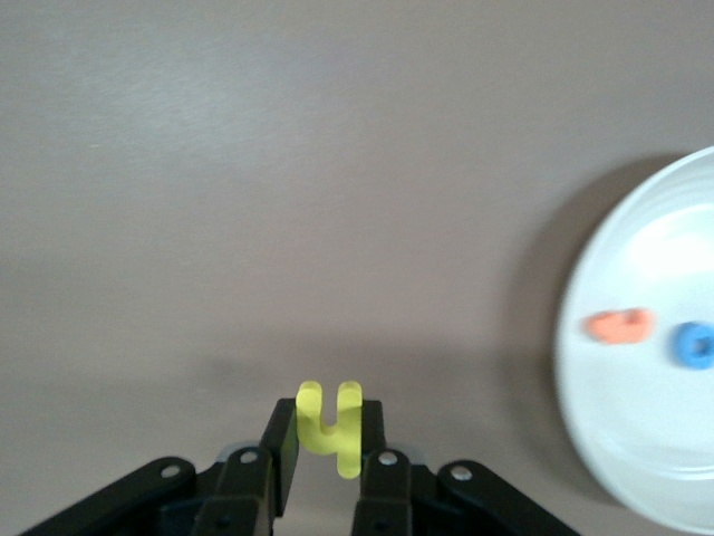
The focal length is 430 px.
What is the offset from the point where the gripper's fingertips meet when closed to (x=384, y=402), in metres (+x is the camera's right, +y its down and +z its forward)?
(0.024, 0.009, 0.060)

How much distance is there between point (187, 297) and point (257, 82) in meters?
0.110

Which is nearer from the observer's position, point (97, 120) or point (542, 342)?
point (97, 120)

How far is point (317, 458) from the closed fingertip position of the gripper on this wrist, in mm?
71

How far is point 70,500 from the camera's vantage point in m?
0.213

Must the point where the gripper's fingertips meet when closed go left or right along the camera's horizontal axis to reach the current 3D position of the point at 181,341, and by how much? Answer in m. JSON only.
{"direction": "left", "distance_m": 0.077}

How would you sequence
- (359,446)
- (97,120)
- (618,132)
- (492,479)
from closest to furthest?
1. (492,479)
2. (359,446)
3. (97,120)
4. (618,132)

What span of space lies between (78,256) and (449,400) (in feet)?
0.648

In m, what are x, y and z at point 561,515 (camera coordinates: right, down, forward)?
(0.112, 0.136, 0.236)

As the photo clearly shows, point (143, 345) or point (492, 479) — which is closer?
point (492, 479)

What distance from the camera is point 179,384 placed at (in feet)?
0.702

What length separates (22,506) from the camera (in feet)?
0.693

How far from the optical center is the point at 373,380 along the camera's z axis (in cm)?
22.2

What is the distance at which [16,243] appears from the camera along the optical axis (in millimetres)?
202

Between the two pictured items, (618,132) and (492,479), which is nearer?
(492,479)

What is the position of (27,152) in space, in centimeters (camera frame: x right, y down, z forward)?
(-15.5, -5.5, 19.9)

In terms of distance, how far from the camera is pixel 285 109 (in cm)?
20.8

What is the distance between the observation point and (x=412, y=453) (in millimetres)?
217

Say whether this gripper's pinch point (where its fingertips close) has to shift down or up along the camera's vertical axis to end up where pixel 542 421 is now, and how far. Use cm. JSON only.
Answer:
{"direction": "down", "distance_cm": 2.2}

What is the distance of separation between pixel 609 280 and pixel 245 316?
0.609ft

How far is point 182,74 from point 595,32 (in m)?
0.207

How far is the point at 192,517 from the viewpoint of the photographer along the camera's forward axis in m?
0.105

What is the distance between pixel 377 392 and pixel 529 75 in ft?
0.587

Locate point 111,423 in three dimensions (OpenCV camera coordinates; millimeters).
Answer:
(-123, 76, 212)

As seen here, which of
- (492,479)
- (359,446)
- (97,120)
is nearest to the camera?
(492,479)

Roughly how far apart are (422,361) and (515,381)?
5.2cm

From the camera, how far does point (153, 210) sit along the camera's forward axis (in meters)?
0.207
